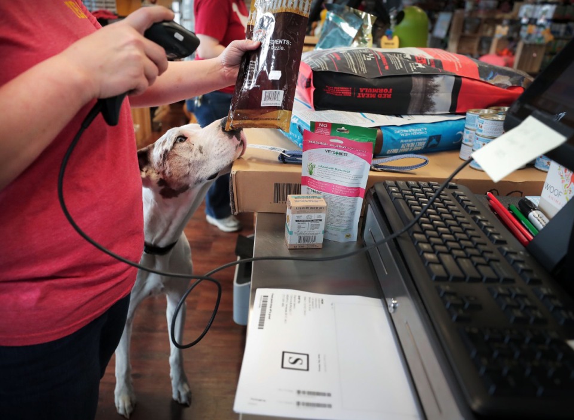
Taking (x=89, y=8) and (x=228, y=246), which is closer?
(x=228, y=246)

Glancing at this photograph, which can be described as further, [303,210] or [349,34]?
[349,34]

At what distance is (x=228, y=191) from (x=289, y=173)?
1.56 metres

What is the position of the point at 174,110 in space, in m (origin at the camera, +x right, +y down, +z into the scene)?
(-1.45, -1.28, 4.98)

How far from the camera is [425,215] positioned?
0.59m

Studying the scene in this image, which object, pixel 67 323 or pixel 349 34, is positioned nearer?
pixel 67 323

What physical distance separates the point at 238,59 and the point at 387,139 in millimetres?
371

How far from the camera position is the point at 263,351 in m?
0.46

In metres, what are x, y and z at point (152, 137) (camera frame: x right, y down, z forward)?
(-1.32, -0.71, 3.81)

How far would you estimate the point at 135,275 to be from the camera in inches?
25.9

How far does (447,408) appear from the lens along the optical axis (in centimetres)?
36

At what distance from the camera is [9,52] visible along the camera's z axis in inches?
17.8

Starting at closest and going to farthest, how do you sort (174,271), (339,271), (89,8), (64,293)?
(64,293) < (339,271) < (174,271) < (89,8)

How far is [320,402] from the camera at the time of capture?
0.40 meters

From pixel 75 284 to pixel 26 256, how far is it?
7 centimetres

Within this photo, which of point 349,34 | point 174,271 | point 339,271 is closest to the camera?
point 339,271

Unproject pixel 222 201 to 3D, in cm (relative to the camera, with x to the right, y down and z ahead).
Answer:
(-38, -5, 228)

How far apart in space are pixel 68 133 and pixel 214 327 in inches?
47.9

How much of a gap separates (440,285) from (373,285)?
0.17 metres

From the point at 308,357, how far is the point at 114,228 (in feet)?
1.10

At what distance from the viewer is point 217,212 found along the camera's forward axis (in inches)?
90.7

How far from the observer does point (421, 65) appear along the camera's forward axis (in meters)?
1.00

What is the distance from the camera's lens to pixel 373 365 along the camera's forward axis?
0.46m
